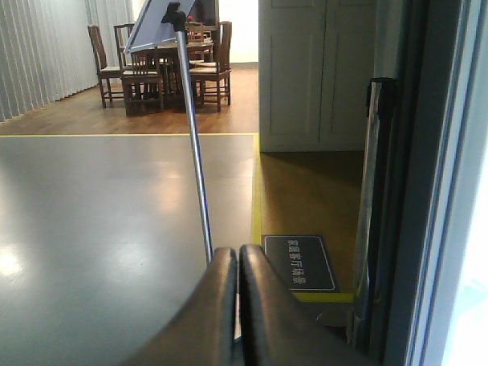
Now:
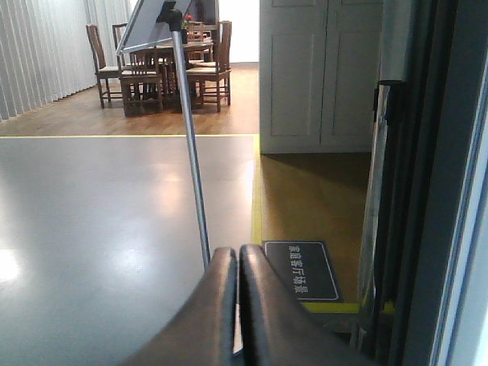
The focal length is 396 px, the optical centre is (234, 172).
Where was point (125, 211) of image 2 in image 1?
[128, 207]
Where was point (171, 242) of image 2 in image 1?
[173, 237]
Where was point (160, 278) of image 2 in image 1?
[162, 271]
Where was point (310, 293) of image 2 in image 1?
[308, 284]
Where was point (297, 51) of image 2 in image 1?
[296, 51]
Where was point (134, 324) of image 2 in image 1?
[138, 314]
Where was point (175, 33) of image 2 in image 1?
[179, 33]
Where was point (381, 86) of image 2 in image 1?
[373, 83]
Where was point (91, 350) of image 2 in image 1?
[96, 338]
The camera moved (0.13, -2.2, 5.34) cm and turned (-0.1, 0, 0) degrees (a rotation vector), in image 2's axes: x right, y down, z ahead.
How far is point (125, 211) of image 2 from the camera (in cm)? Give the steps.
Match in image 1: (128, 207)
Lens distortion: small
With the camera's turn undone = (128, 207) rotated by (0.1, 0, 0) degrees = (128, 206)
Disparity in y = 206 - 211 = -5 px, too small to triangulate
Depth ~ 233.1 cm
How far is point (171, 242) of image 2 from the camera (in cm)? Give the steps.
Match in image 1: (173, 237)
Lens distortion: small
With the camera's turn undone = (173, 237) rotated by (0.1, 0, 0) degrees = (173, 236)
Disparity in y = 236 - 242 = -6 px, too small to triangulate
Depth ~ 197.7 cm
